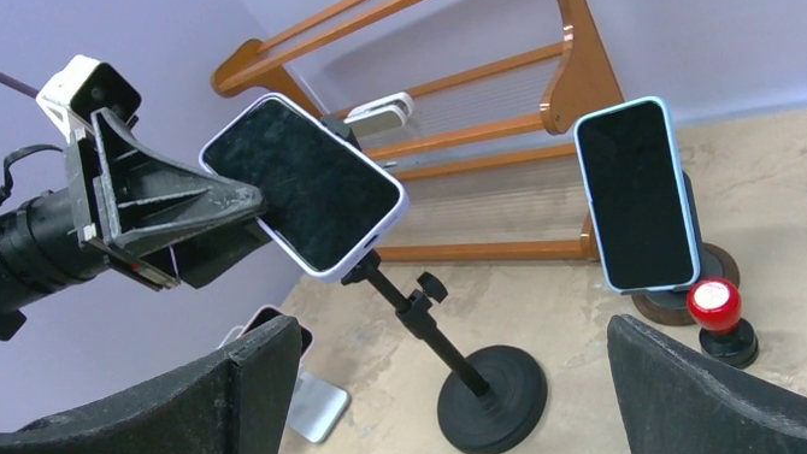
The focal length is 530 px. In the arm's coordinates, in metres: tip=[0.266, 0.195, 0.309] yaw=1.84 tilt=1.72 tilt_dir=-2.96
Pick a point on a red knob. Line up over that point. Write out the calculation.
Red knob: pixel (713, 299)
Spot straight below the gripper: below the picture
Error right in the picture: about 0.082 m
Error up in the picture: about 0.162 m
Picture right, in the arm's axes = (cos(yaw), sin(yaw)) = (cos(1.84), sin(1.84)) = (-0.266, 0.964)
Picture up, in the arm's axes = (-sin(yaw), cos(yaw)) = (-0.964, -0.266)
Move = error right * picture right + error up * picture up = 0.082 * (-0.266, 0.964) + 0.162 * (-0.964, -0.266) = (-0.178, 0.036) m
New position = tip + move = (0.266, 0.195) + (-0.178, 0.036) = (0.088, 0.231) m
Distance to move = sqrt((-0.178)^2 + 0.036^2) = 0.182 m
Lined up to begin with (within 0.02 m)? 0.182 >= 0.02, so no
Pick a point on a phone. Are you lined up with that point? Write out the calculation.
Phone: pixel (337, 202)
Spot straight below the gripper: below the picture
Error right in the picture: about -0.095 m
Error up in the picture: about 0.162 m
Picture right, in the arm's axes = (cos(yaw), sin(yaw)) = (cos(1.84), sin(1.84)) = (-0.266, 0.964)
Picture up, in the arm's axes = (-sin(yaw), cos(yaw)) = (-0.964, -0.266)
Move = error right * picture right + error up * picture up = -0.095 * (-0.266, 0.964) + 0.162 * (-0.964, -0.266) = (-0.131, -0.135) m
New position = tip + move = (0.266, 0.195) + (-0.131, -0.135) = (0.135, 0.060) m
Distance to move = sqrt((-0.131)^2 + (-0.135)^2) = 0.188 m
Lined up (within 0.02 m)? 0.188 >= 0.02, so no
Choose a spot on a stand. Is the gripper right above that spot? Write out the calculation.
Stand: pixel (493, 395)
Spot straight below the gripper: below the picture
Error right in the picture: about -0.121 m
Error up in the picture: about 0.187 m
Picture right, in the arm's axes = (cos(yaw), sin(yaw)) = (cos(1.84), sin(1.84)) = (-0.266, 0.964)
Picture up, in the arm's axes = (-sin(yaw), cos(yaw)) = (-0.964, -0.266)
Move = error right * picture right + error up * picture up = -0.121 * (-0.266, 0.964) + 0.187 * (-0.964, -0.266) = (-0.148, -0.166) m
New position = tip + move = (0.266, 0.195) + (-0.148, -0.166) = (0.118, 0.029) m
Distance to move = sqrt((-0.148)^2 + (-0.166)^2) = 0.222 m
Lined up (within 0.02 m)? 0.222 >= 0.02, so no
